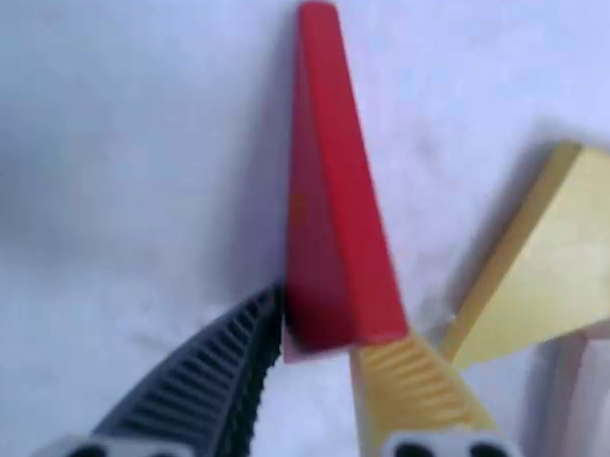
distance camera to the white bench at (119, 137) (millimetres): 101
distance camera to the surface at (11, 227) (millimetres): 112
distance camera to the surface at (124, 390) (millimetres): 135
distance camera to the surface at (150, 247) (millimetres): 113
distance camera to the surface at (568, 198) (millimetres): 96
distance camera to the surface at (141, 143) (millimetres): 102
range to the surface at (183, 37) (millimetres): 92
